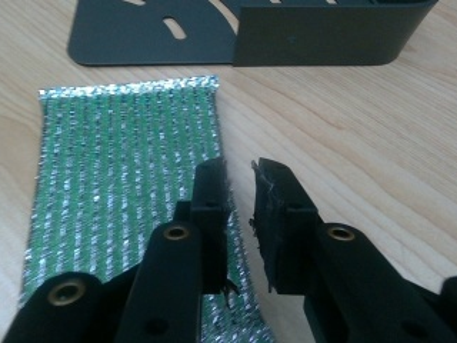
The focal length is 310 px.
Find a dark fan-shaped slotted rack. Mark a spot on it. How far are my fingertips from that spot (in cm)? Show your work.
Where the fingertips would meet: pixel (234, 189), depth ≈ 11.2 cm
Dark fan-shaped slotted rack: pixel (243, 33), depth ≈ 17.2 cm
Forward = object depth - fingertip depth = 17.2 - 11.2 = 6.0 cm
Right of the fingertips ≈ 1.0 cm
Down from the fingertips ≈ -8.3 cm
Total distance = √(forward² + right² + down²) = √(6.0² + 1.0² + (-8.3)²) = 10.3 cm
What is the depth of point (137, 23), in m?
0.206
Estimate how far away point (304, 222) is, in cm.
7.4
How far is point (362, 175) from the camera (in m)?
0.161
